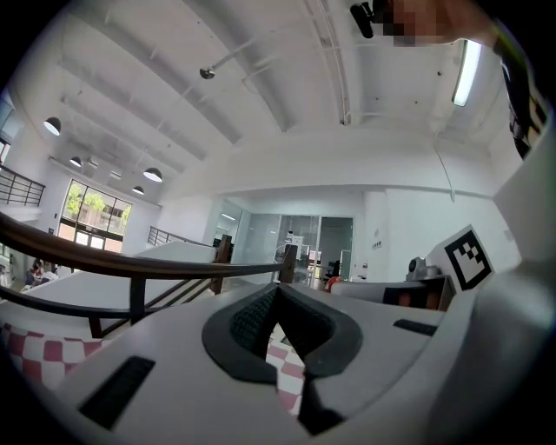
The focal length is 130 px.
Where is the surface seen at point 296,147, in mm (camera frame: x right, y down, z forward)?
(367, -1408, 2291)

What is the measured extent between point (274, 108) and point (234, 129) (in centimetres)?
137.5

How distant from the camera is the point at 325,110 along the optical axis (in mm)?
1932

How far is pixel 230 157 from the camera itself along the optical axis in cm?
319.8

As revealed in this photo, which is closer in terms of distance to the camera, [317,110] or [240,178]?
[317,110]

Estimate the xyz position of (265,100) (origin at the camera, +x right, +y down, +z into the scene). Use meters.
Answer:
(-0.213, -2.161, 1.849)

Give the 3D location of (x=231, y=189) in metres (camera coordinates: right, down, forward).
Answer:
(-1.003, -0.706, 2.744)

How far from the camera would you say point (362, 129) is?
5.887 ft

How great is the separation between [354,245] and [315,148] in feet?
8.383

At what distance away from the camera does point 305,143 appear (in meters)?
2.226

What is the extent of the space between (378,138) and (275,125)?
1.940m

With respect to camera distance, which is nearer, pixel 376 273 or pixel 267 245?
pixel 376 273

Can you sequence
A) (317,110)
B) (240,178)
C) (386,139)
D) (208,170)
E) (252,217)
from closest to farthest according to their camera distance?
1. (386,139)
2. (317,110)
3. (240,178)
4. (208,170)
5. (252,217)

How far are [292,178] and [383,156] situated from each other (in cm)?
147.9

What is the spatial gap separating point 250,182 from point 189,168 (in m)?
3.730

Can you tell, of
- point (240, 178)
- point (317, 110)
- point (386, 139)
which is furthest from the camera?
point (240, 178)

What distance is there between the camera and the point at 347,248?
11.371 feet

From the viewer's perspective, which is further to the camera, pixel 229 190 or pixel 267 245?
pixel 267 245

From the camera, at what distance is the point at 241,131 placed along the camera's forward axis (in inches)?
116.96

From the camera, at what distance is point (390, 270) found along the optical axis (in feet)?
4.005

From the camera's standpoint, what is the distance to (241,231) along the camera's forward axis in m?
4.472

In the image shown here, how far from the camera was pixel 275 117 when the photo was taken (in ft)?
7.186

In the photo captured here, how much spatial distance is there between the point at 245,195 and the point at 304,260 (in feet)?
7.980
